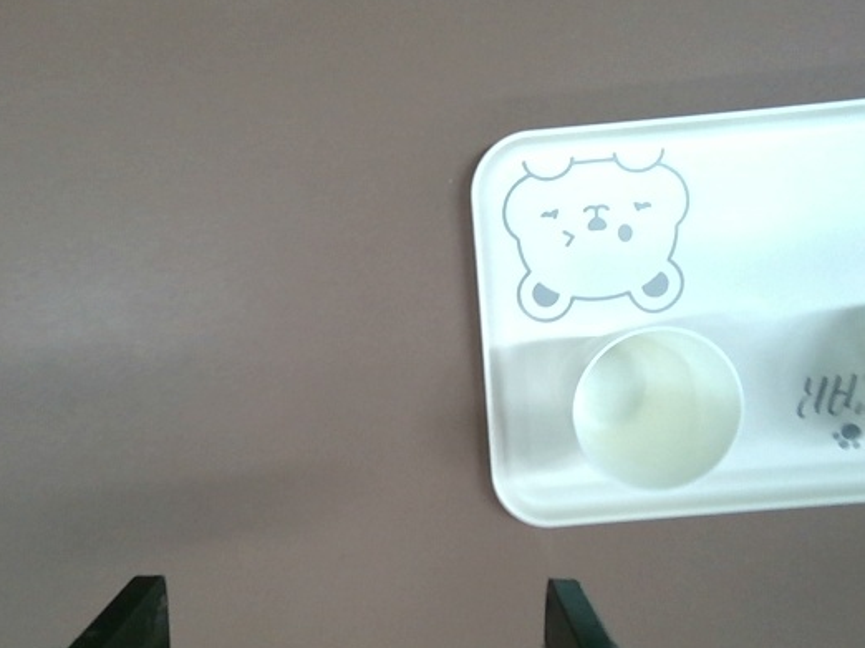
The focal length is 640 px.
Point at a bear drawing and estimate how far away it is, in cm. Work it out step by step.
Position in the image: (595, 222)
Endpoints: (517, 243), (676, 230)
Size in pixels = √((676 − 517)² + (243 − 230)²) = 160 px
Physical size ≈ 8.9 cm
Distance = focal length × physical size / size in pixels = 640 × 8.9 / 160 = 35.6 cm
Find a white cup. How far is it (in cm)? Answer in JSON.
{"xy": [658, 405], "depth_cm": 37.0}
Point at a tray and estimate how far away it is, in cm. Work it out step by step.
Position in the image: (761, 231)
Endpoints: (692, 117), (723, 510)
Size in pixels = √((723 − 692)² + (510 − 117)²) = 394 px
Physical size ≈ 22.2 cm
Distance = focal length × physical size / size in pixels = 640 × 22.2 / 394 = 36.1 cm
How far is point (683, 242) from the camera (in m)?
0.358
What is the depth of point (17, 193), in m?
0.371
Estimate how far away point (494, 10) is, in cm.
34.9
